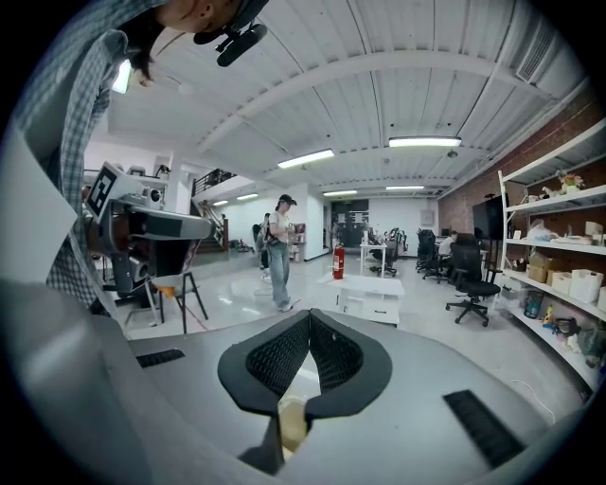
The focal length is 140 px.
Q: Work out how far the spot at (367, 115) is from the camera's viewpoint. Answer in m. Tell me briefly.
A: Along the camera's viewing axis, the spot at (367, 115) is 1.684m out.
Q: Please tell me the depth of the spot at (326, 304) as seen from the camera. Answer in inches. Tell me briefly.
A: Measured from the camera, the spot at (326, 304) is 64.2in away.
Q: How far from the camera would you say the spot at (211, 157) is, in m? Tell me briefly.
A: From the lens, the spot at (211, 157) is about 2.655m away.
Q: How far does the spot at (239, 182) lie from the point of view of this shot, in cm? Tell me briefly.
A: From the lens, the spot at (239, 182) is about 473.1cm away.
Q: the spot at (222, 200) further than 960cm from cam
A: No.
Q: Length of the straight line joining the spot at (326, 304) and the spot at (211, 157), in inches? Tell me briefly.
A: A straight line from the spot at (326, 304) to the spot at (211, 157) would be 150.4in long.
